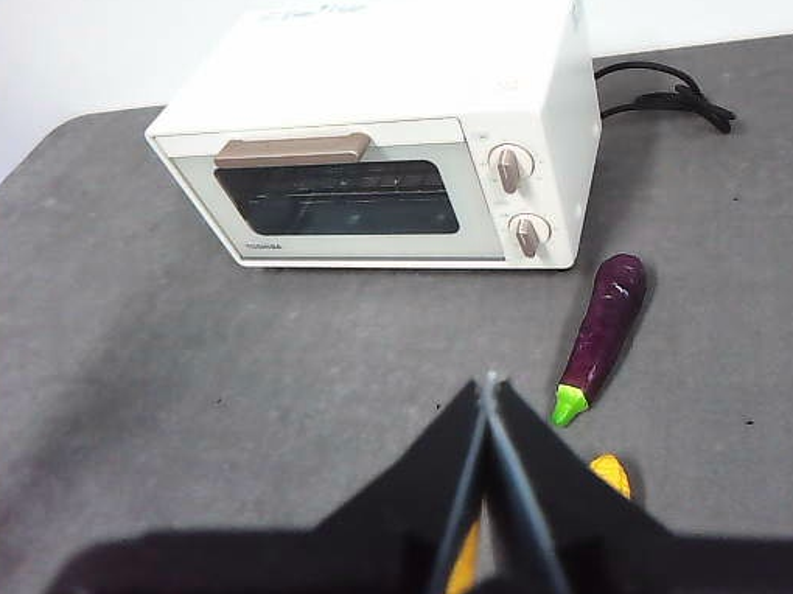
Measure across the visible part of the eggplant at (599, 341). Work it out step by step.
Physical size ≈ 3.7 cm
Edge pixels: (578, 334), (621, 349)
Apparent size = √((621 − 578)² + (349 − 334)²) = 46 px
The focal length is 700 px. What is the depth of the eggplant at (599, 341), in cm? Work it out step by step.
Depth = focal length × physical size ÷ apparent size = 700 × 3.7 ÷ 46 = 56.3 cm
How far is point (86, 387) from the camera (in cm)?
70.0
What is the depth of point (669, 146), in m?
0.755
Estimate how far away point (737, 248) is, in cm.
63.9
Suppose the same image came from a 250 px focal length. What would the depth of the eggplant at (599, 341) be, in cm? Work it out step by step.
Depth = focal length × physical size ÷ apparent size = 250 × 3.7 ÷ 46 = 20.1 cm
